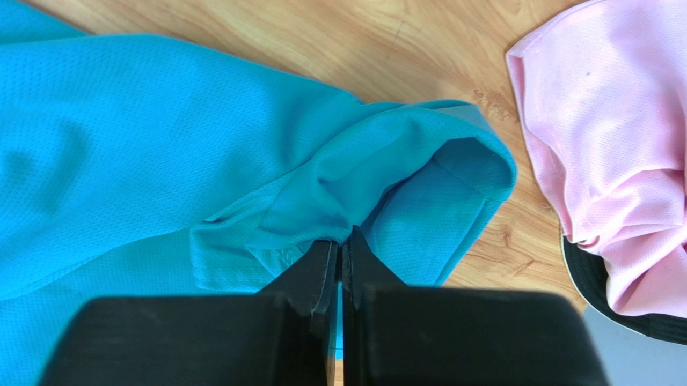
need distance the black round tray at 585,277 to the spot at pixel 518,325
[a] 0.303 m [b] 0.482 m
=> a
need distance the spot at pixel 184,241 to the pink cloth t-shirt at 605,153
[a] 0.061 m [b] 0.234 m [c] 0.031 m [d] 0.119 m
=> b
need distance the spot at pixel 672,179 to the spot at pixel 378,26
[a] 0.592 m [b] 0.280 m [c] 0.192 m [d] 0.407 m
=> c
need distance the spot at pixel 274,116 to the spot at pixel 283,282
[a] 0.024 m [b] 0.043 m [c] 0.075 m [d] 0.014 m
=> c
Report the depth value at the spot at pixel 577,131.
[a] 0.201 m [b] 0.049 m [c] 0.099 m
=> a
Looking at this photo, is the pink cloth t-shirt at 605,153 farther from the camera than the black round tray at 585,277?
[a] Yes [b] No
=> b
